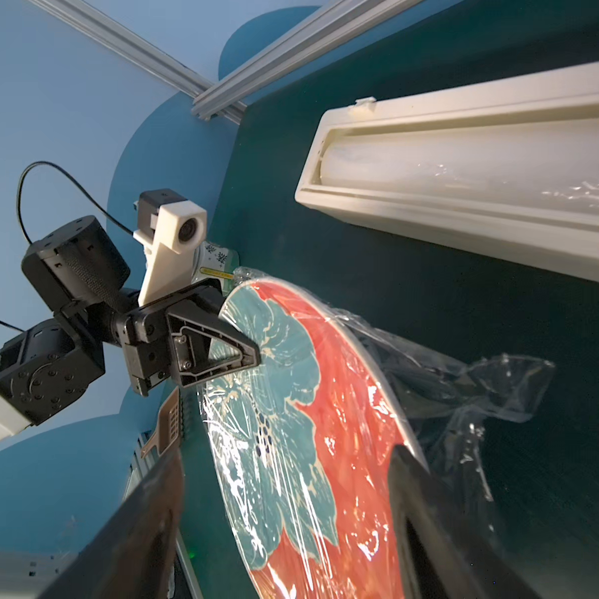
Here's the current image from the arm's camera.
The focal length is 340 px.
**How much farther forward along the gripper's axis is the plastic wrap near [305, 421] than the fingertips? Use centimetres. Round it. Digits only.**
8

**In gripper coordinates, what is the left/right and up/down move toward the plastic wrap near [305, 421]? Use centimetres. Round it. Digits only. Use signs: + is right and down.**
(2, 7)

